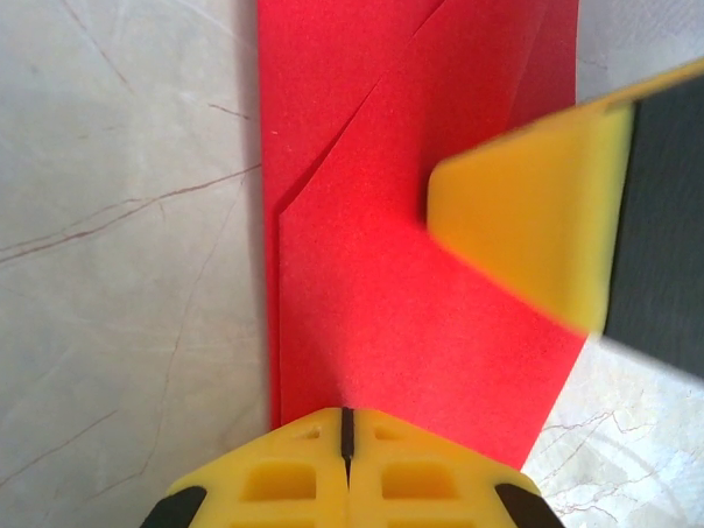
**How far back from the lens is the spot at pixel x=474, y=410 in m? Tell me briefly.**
Around 0.120 meters.

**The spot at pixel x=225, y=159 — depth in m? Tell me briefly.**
0.072 meters from the camera.

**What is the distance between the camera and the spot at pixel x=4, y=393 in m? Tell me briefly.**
Somewhere near 0.060 meters.

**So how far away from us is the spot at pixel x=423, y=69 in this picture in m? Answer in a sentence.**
I'd estimate 0.090 meters.

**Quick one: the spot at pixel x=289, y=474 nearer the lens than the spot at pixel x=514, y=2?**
Yep

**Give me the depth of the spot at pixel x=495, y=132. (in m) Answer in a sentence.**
The spot at pixel x=495, y=132 sits about 0.106 meters away.

